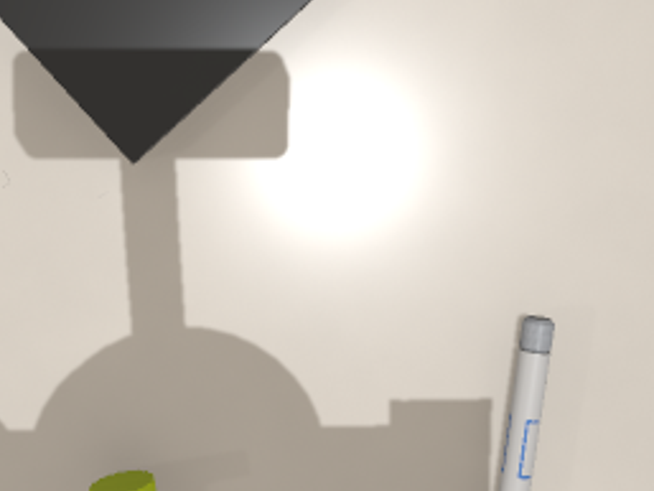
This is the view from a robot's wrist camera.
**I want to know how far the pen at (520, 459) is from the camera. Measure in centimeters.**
26.5 cm.

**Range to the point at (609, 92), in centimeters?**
26.4 cm.

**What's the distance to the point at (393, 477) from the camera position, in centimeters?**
27.2 cm.

